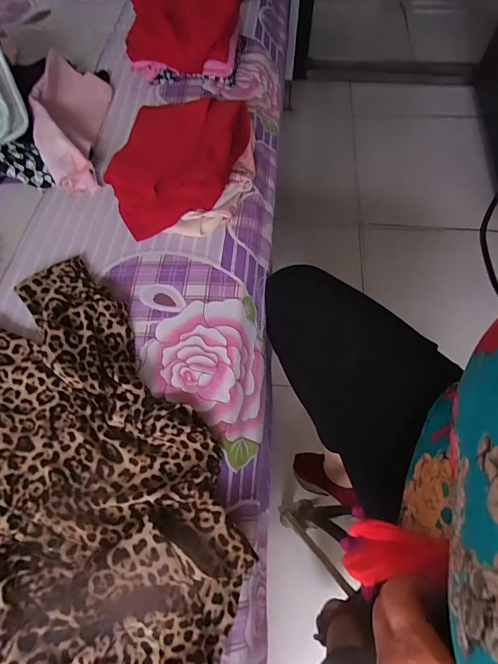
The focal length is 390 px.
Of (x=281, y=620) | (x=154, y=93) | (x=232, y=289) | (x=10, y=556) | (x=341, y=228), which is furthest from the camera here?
(x=341, y=228)

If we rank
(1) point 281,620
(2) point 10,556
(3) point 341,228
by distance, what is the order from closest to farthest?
(2) point 10,556
(1) point 281,620
(3) point 341,228

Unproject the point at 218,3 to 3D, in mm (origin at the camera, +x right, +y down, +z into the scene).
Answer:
(-56, -614, 728)

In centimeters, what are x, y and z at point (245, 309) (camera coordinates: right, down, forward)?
(-0.4, -3.2, 54.9)

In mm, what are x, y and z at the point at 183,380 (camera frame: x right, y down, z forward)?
(-82, 62, 490)

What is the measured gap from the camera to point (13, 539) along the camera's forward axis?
40.5 cm

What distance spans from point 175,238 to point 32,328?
23.7 centimetres

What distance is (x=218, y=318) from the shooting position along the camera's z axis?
529 millimetres

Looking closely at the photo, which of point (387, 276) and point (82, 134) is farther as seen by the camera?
point (387, 276)

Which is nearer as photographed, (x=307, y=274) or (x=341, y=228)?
(x=307, y=274)

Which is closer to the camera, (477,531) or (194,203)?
(477,531)

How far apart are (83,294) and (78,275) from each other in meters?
0.04

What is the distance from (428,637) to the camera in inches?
9.17

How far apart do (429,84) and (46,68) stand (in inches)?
60.53

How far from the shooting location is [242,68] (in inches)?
29.66

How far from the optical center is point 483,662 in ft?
0.51

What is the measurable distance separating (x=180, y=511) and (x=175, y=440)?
0.244 ft

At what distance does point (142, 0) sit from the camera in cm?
70.5

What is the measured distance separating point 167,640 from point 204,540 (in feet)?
0.28

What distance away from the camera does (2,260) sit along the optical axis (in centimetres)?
58.7

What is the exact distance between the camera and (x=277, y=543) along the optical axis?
88.5 centimetres

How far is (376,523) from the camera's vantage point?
33.8 cm

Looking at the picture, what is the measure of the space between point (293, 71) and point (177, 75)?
3.207ft
